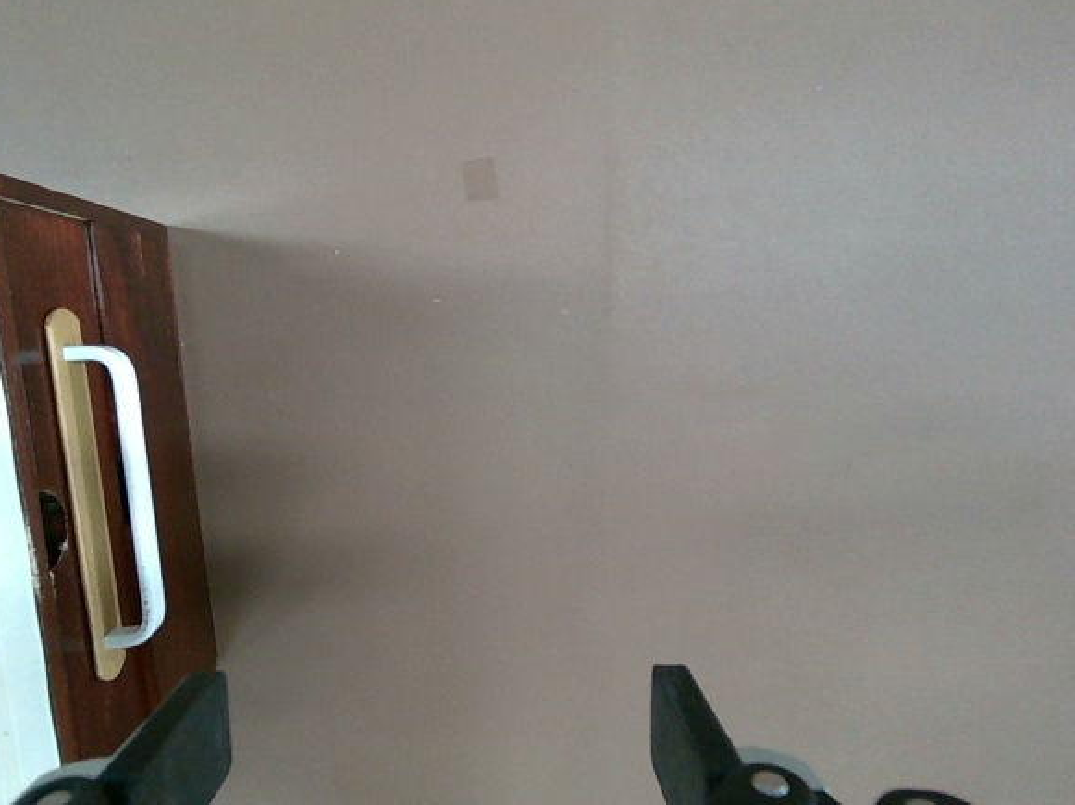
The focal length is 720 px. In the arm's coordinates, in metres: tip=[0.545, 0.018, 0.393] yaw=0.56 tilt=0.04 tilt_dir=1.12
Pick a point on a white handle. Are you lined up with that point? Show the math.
White handle: pixel (110, 358)
Spot straight below the gripper: (452, 409)
Offset right in the image ≈ -0.181 m
Offset up in the image ≈ 0.053 m
Image right, in the arm's axes = (cos(yaw), sin(yaw)) = (cos(0.56), sin(0.56)) = (0.847, 0.531)
Image up, in the arm's axes = (-sin(yaw), cos(yaw)) = (-0.531, 0.847)
Move = offset right × image right + offset up × image up = -0.181 × (0.847, 0.531) + 0.053 × (-0.531, 0.847) = (-0.181, -0.051) m
Goal = tip + move = (0.545, 0.018) + (-0.181, -0.051) = (0.364, -0.033) m
Length of the move = √((-0.181)² + (-0.051)²) = 0.188 m
Lined up (within 0.02 m)? 0.188 ≥ 0.02, so no
